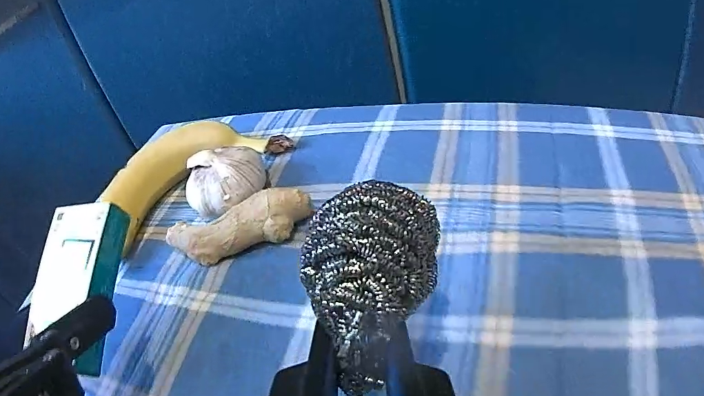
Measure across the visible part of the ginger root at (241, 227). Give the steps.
True span ~ 2.6 cm
Opposite edges: (233, 205), (250, 248)
Span in the image = sqrt((250 - 233)**2 + (248 - 205)**2) = 46 px
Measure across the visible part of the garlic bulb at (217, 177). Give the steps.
True span ~ 5.6 cm
Opposite edges: (185, 198), (259, 152)
Span in the image = sqrt((259 - 185)**2 + (198 - 152)**2) = 87 px
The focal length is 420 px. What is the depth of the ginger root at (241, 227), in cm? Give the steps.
Distance = focal length * true span / span in the image = 420 * 2.6 / 46 = 23.7 cm
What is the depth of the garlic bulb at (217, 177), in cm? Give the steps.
Distance = focal length * true span / span in the image = 420 * 5.6 / 87 = 27.0 cm
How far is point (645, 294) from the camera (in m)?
0.163
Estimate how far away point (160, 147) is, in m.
0.293
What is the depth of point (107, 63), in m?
0.437
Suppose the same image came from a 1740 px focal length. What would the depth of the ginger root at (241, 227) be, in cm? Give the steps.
Distance = focal length * true span / span in the image = 1740 * 2.6 / 46 = 98.3 cm
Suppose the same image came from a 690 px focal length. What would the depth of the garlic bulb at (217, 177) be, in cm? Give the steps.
Distance = focal length * true span / span in the image = 690 * 5.6 / 87 = 44.4 cm
